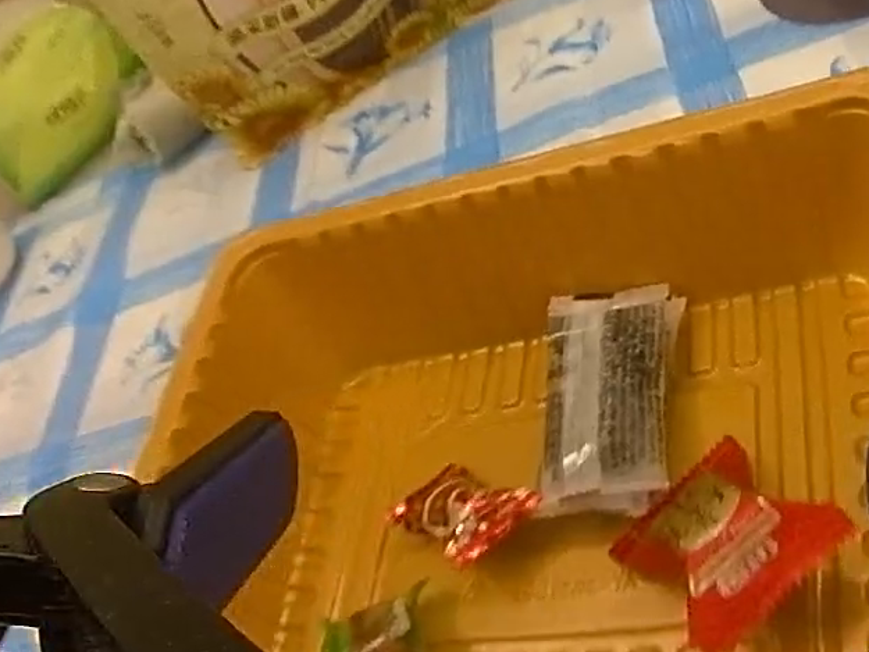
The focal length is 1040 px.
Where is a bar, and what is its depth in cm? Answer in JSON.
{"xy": [608, 401], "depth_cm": 33.2}
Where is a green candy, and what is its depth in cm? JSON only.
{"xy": [378, 630], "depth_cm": 30.7}
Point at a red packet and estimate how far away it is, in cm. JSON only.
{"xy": [726, 540], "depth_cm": 26.4}
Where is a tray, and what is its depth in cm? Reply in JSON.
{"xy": [253, 289], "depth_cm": 39.8}
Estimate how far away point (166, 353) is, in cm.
48.5
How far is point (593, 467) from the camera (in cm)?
31.6
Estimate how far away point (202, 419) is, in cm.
35.4
